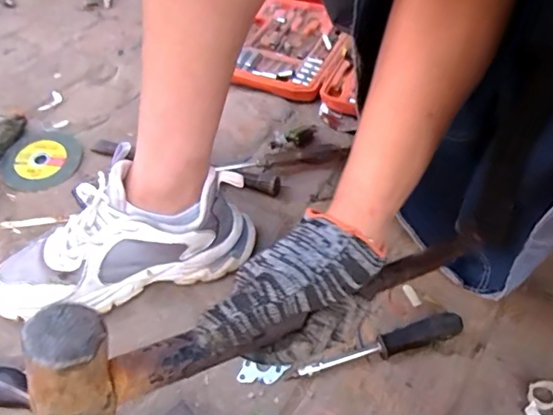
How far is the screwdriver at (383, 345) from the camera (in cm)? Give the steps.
Opposite edges: (294, 371), (461, 321)
Physical size across the view ~ 16.1 cm
Size in the image = sqrt((461 - 294)**2 + (371 - 321)**2) = 174 px
Focal length ~ 500 px
Distance from the camera = focal length * physical size / size in the image = 500 * 16.1 / 174 = 46.3 cm
